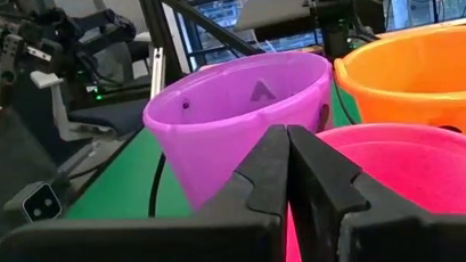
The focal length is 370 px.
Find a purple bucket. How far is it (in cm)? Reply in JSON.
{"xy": [215, 132], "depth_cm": 26.5}
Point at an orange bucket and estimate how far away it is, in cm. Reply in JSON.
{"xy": [463, 80], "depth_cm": 35.4}
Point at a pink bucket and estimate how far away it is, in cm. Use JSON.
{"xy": [440, 168], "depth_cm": 23.1}
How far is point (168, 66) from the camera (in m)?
0.805
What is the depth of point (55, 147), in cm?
229.9
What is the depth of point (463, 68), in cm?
35.4
